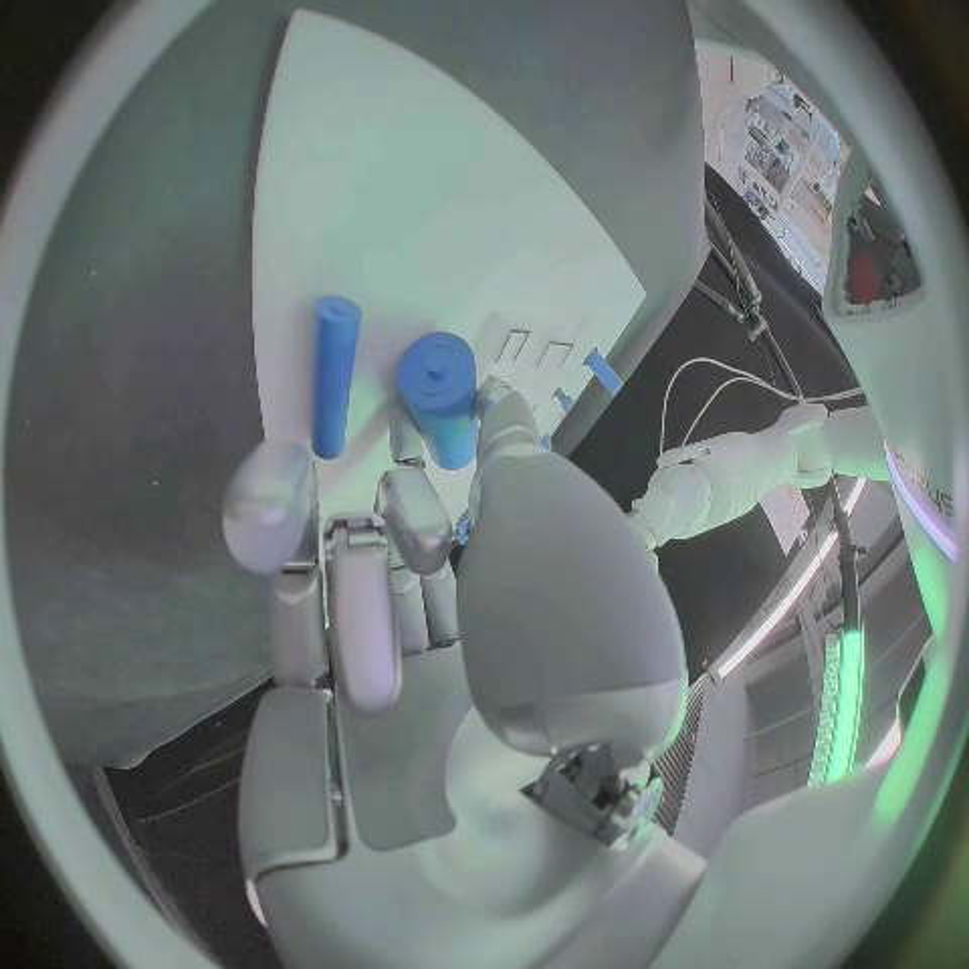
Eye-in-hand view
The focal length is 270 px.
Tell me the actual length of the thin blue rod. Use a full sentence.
The maximum extent of the thin blue rod is roughly 49 mm.
